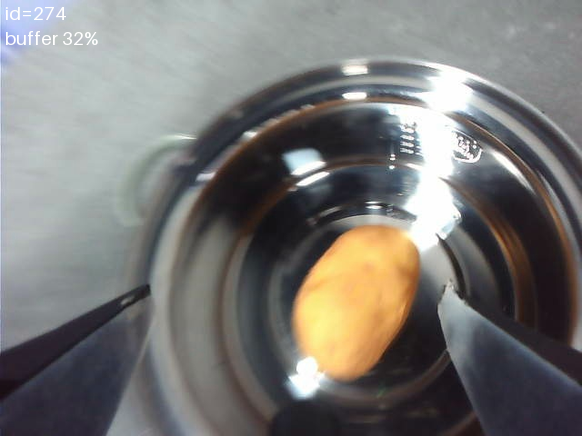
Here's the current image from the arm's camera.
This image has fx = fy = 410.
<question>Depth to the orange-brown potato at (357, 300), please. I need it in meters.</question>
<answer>0.215 m.</answer>
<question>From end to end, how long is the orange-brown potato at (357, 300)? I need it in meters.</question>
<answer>0.088 m.</answer>
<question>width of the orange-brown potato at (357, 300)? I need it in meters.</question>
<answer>0.058 m.</answer>
